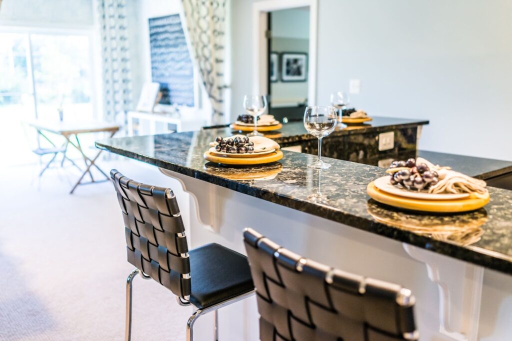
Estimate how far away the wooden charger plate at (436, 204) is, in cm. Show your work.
Edges: (366, 192), (488, 203)
Physical span: about 29.8 cm
Span in the image = sqrt((488 - 366)^2 + (203 - 192)^2) = 122 px
Focal length: about 470 px
Depth = focal length * physical span / span in the image = 470 * 29.8 / 122 = 114.8 cm
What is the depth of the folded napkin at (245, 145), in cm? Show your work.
Edges: (210, 144), (279, 145)
Physical span: about 27.7 cm
Span in the image = sqrt((279 - 210)^2 + (145 - 144)^2) = 69 px
Depth = focal length * physical span / span in the image = 470 * 27.7 / 69 = 188.7 cm
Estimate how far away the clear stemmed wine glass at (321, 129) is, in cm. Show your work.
Edges: (320, 106), (320, 169)
Physical span: about 23.1 cm
Span in the image = 169 - 106 = 63 px
Depth = focal length * physical span / span in the image = 470 * 23.1 / 63 = 172.3 cm
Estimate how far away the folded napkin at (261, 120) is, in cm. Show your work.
Edges: (234, 121), (280, 122)
Physical span: about 26.6 cm
Span in the image = sqrt((280 - 234)^2 + (122 - 121)^2) = 46 px
Depth = focal length * physical span / span in the image = 470 * 26.6 / 46 = 271.8 cm
